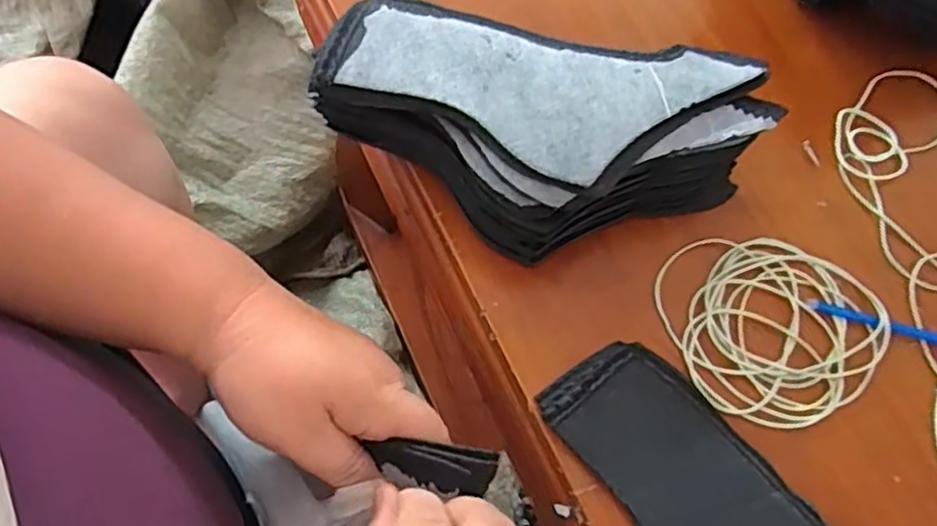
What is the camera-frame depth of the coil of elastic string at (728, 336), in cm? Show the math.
Edges: (656, 315), (889, 315)
True size parallel to the image plane ≈ 12.8 cm
Size in pixels = 889 − 656 = 233 px
Focal length ≈ 700 px
Depth = focal length × true size / size in pixels = 700 × 12.8 / 233 = 38.5 cm
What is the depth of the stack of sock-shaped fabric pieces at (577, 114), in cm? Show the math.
Edges: (322, 43), (777, 123)
True size parallel to the image plane ≈ 25.7 cm
Size in pixels = √((777 − 322)² + (123 − 43)²) = 462 px
Depth = focal length × true size / size in pixels = 700 × 25.7 / 462 = 38.9 cm
